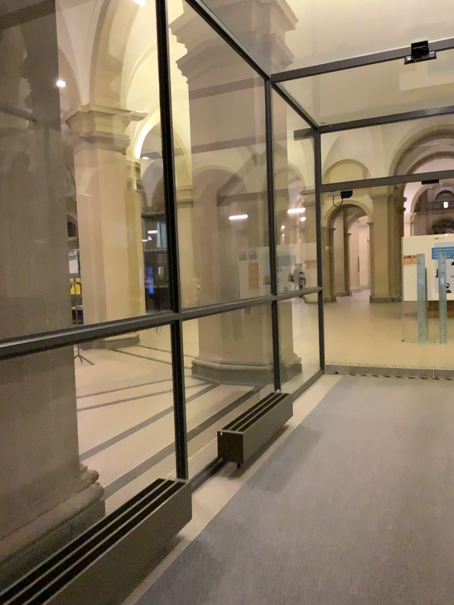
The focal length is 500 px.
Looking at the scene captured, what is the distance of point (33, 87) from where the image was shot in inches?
102

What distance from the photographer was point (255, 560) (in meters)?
2.42

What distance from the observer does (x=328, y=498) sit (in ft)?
9.93

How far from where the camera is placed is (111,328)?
250 centimetres

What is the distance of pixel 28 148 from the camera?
2.54 metres

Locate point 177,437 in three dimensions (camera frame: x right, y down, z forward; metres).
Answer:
(-0.29, 0.83, 2.97)

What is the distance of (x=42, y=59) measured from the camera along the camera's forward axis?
2.62 m

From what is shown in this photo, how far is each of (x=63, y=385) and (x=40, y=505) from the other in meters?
0.60

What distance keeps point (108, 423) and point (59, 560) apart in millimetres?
2670

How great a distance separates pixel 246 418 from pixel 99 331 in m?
1.79

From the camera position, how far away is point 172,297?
3.14 meters

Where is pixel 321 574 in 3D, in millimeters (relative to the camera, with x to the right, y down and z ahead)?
(434, 1264, 2289)

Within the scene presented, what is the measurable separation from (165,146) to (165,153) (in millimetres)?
43

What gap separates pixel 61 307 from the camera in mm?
2748

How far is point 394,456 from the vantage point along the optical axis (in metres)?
3.65

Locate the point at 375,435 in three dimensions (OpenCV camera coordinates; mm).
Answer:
(1220, 1131, 4105)

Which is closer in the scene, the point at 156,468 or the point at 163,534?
the point at 163,534

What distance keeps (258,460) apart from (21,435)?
1.83m

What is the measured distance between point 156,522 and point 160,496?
0.16 meters
